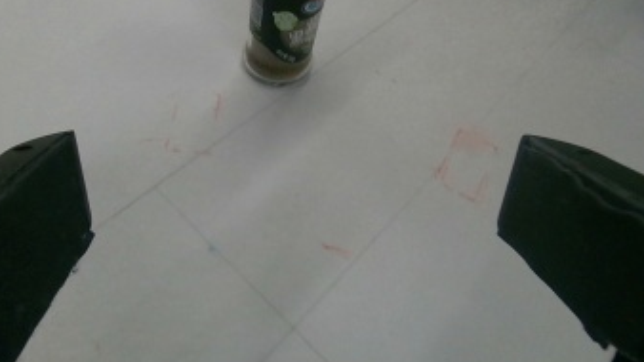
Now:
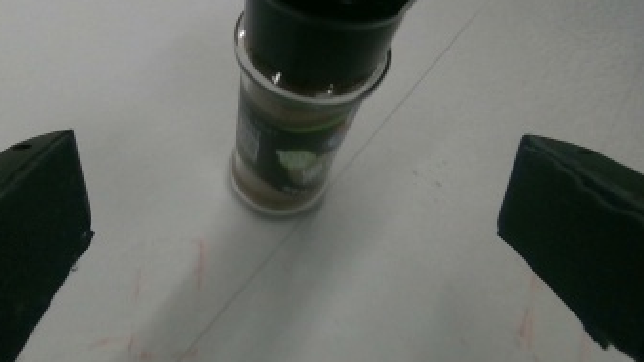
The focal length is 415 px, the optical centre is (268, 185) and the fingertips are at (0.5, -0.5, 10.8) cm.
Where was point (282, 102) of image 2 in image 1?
out of view
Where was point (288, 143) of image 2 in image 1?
[280, 5]
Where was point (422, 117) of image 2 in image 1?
[388, 39]
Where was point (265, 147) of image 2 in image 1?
[266, 11]
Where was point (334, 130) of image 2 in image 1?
out of view
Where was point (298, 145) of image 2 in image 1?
[286, 7]
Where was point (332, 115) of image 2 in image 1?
out of view
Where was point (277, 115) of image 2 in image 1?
out of view
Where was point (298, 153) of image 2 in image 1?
[286, 14]
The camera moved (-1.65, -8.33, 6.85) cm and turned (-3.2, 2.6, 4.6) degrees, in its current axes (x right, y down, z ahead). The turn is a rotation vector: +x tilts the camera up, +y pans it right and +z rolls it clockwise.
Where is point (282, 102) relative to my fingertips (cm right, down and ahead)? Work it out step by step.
In image 1: out of view, so can't triangulate
Estimated depth ≈ 11.0 cm
Right of the camera = (x - centre x) · depth / focal length = (282 - 268) · 11.0 / 415 = 0.4 cm
Down from the camera = (y - centre y) · depth / focal length = (102 - 185) · 11.0 / 415 = -2.2 cm
Offset = (right, down, depth) - fingertips = (0.4, -2.2, 11.0) - (0.5, -0.5, 10.8) = (-0.1, -1.7, 0.2) cm
Would closing now pinch that exact spot? maybe
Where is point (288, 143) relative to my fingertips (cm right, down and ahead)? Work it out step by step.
In image 1: (280, 5)
Lens distortion: small
Corrected for the turn = (280, 5) rotated by (3.2, -2.6, -4.6) degrees = (245, -23)
Shift in y = -23 - 143 = -166 px
Pixels from centre = -23 - 185 = -208 px
Depth = (focal length · move down - pixels from centre · move ahead) / shift = (415 · (-8.33) - (-208) · 6.85) / (-166) = (-3456.95 - (-1424.8)) / (-166) = -2032.15 / (-166) = 12.2 cm
Right of the camera = (x - centre x) · depth / focal length = (288 - 268) · 12.2 / 415 = 0.6 cm
Down from the camera = (y - centre y) · depth / focal length = (143 - 185) · 12.2 / 415 = -1.2 cm
Offset = (right, down, depth) - fingertips = (0.6, -1.2, 12.2) - (0.5, -0.5, 10.8) = (0.1, -0.7, 1.4) cm
Would closing now pinch that exact spot? no
